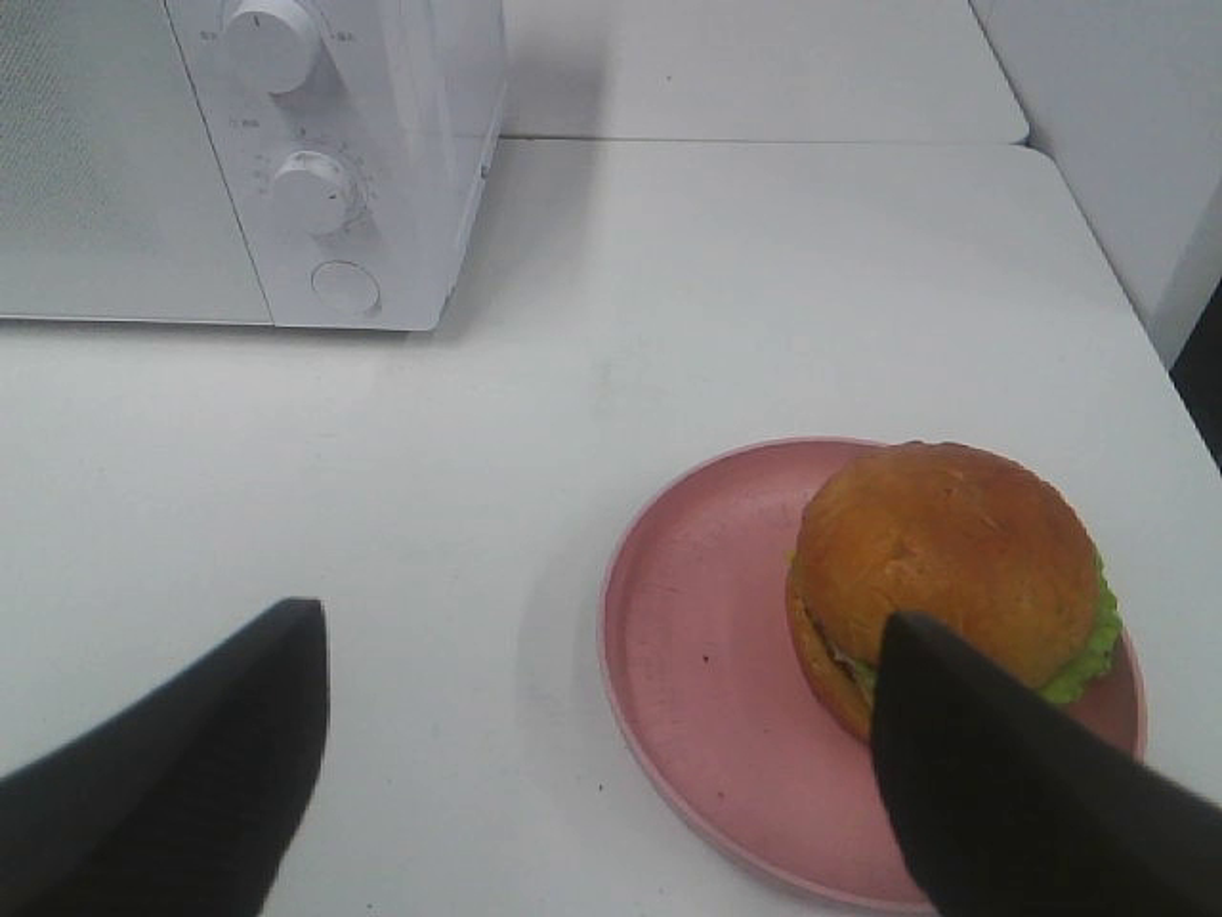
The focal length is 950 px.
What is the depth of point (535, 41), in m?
0.802
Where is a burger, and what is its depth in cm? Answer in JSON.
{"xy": [946, 564], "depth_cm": 32.2}
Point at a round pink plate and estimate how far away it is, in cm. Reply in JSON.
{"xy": [669, 650], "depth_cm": 40.6}
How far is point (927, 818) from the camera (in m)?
0.107
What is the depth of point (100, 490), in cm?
47.9
